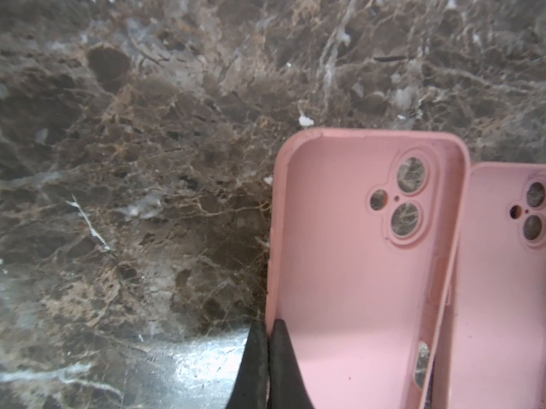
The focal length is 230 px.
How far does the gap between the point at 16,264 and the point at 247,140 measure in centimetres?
10.7

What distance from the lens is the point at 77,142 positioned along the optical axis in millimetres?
92

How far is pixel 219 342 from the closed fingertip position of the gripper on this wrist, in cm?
2.7

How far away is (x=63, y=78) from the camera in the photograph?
0.295ft

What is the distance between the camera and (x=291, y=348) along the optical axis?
77 mm

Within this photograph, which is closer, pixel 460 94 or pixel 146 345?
pixel 146 345

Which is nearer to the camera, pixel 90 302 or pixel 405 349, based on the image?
pixel 90 302

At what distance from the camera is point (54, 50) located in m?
0.089

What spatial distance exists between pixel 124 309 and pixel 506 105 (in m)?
0.216

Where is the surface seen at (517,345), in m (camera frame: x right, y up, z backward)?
(0.138, -0.075, -0.134)

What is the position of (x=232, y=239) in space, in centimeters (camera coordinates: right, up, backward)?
(-1.9, -1.5, -10.6)

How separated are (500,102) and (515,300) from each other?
0.335 feet

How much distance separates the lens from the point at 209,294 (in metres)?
0.105

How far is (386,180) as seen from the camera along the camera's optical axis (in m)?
0.111

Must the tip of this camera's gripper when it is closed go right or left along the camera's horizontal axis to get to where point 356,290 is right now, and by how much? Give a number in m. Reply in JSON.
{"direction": "right", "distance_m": 0.045}

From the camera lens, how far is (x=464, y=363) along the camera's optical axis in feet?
0.424

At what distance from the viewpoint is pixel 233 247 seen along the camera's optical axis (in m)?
0.106

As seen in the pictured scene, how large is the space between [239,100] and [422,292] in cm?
12.8

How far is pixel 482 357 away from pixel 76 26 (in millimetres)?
248

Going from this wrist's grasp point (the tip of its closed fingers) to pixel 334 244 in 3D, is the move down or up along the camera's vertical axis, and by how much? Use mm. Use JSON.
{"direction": "up", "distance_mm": 33}

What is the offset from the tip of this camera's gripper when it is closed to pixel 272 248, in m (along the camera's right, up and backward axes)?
(0.003, 0.032, -0.013)

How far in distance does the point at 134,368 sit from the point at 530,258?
8.37 inches

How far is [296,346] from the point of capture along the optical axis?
0.362 ft

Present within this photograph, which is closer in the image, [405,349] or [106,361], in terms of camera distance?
[106,361]

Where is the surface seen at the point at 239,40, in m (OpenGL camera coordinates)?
(-0.015, 0.068, -0.101)
